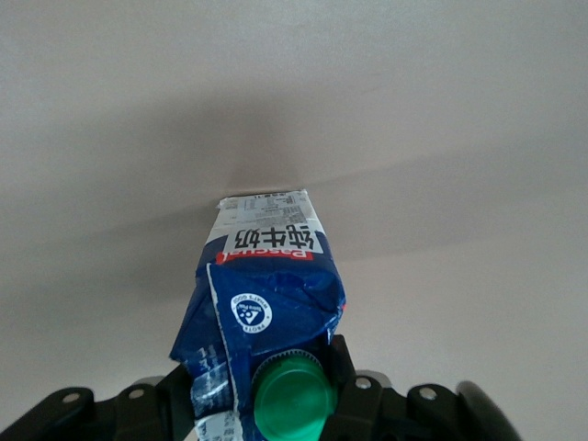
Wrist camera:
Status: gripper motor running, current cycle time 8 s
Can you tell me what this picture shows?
A black gripper holds a crumpled blue and white carton with a green cap in front of a plain pale surface.
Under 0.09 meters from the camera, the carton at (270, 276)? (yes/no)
no
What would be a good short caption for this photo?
A crushed blue carton with a green cap is held in a black gripper.
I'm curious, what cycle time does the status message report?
8 s
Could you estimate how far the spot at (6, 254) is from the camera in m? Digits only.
0.321
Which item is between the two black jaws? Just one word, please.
Carton
